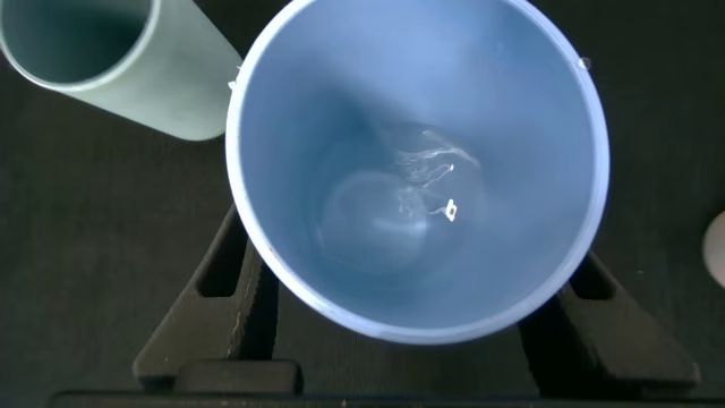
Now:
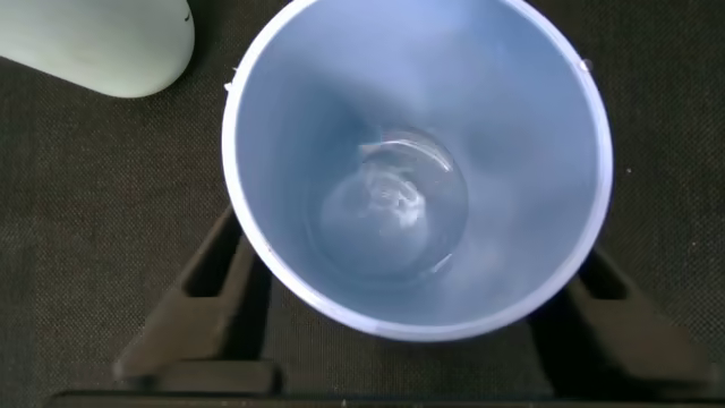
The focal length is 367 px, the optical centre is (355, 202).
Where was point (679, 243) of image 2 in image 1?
[633, 271]
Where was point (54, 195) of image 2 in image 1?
[126, 215]
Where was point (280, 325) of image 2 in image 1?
[309, 329]
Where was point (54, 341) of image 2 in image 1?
[120, 337]
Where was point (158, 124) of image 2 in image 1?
[215, 160]
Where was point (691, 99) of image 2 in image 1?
[642, 157]
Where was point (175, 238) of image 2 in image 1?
hidden
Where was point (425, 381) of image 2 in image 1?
[428, 379]
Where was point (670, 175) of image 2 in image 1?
[626, 217]
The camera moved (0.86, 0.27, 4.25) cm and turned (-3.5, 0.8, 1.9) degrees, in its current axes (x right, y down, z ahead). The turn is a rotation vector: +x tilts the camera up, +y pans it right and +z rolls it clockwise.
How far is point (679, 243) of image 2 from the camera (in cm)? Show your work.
Match in image 1: (633, 271)
Lens distortion: small
Without the rotation = (633, 271) rotated by (3.5, -0.8, -1.9) degrees = (624, 238)
Parallax in x = 624 - 679 = -55 px
Pixels from centre = 624 - 355 = 269 px
Depth = (focal length * move right - pixels from centre * move ahead) / parallax = (367 * 0.86 - 269 * 4.25) / (-55) = (315.62 - 1143.25) / (-55) = -827.63 / (-55) = 15.0 cm
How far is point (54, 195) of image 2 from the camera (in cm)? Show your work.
Match in image 1: (126, 215)
Lens distortion: small
Without the rotation = (126, 215) rotated by (3.5, -0.8, -1.9) degrees = (119, 200)
Parallax in x = 119 - 54 = 65 px
Pixels from centre = 119 - 355 = -236 px
Depth = (focal length * move right - pixels from centre * move ahead) / parallax = (367 * 0.86 - (-236) * 4.25) / 65 = (315.62 - (-1003)) / 65 = 1318.62 / 65 = 20.3 cm
